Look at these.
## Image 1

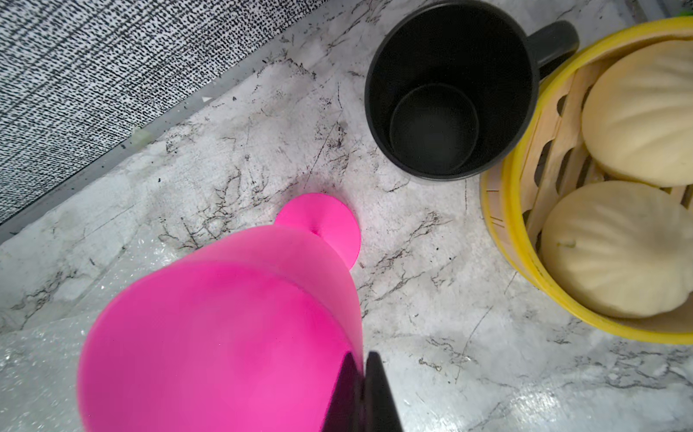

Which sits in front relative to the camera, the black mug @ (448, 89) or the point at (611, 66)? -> Out of the black mug @ (448, 89) and the point at (611, 66), closest to the camera is the point at (611, 66).
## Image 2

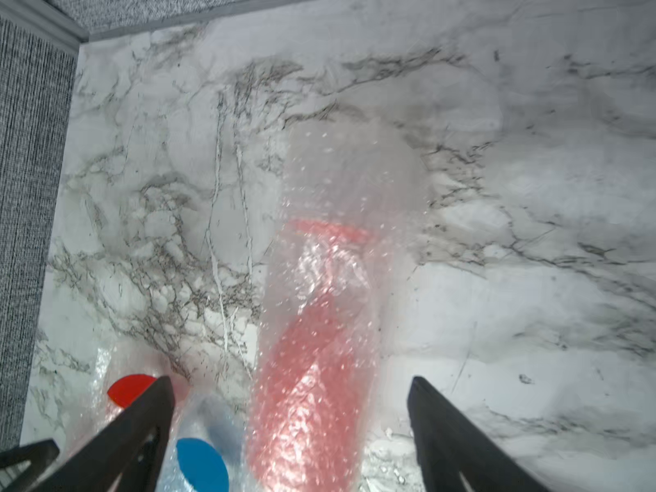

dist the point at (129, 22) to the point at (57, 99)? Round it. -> The point at (129, 22) and the point at (57, 99) are 8 in apart.
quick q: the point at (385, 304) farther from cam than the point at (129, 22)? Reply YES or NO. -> NO
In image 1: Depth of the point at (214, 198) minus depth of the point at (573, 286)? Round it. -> Measured from the camera, the point at (214, 198) sits behind the point at (573, 286) by 4 in.
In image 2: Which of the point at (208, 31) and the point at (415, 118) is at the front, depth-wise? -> Comparing how far the point at (208, 31) and the point at (415, 118) are from the camera, the nearer is the point at (415, 118).
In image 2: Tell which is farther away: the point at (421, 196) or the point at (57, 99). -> Comparing how far the point at (421, 196) and the point at (57, 99) are from the camera, the farther is the point at (57, 99).
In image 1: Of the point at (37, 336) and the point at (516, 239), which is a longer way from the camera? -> Checking the point at (37, 336) against the point at (516, 239), the farther from the camera turns out to be the point at (37, 336).
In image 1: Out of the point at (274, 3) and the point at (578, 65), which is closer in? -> The point at (274, 3) and the point at (578, 65) differ in depth, and the closer of them is the point at (578, 65).
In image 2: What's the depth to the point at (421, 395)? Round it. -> The distance from the camera to the point at (421, 395) is 4 in.
